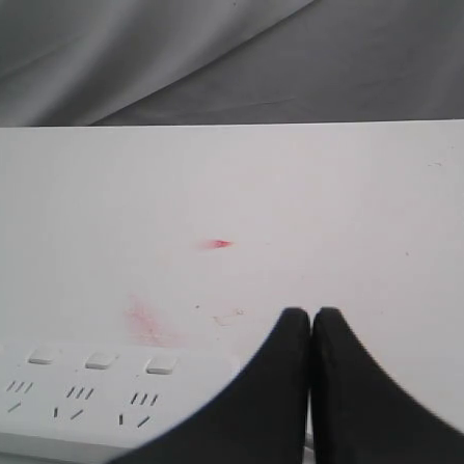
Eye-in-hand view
Should the gripper move down or up in the image to stay away from the power strip?
[A] down
[B] up
B
In image coordinates, is the end effector's position left of the power strip?
[A] Yes
[B] No
B
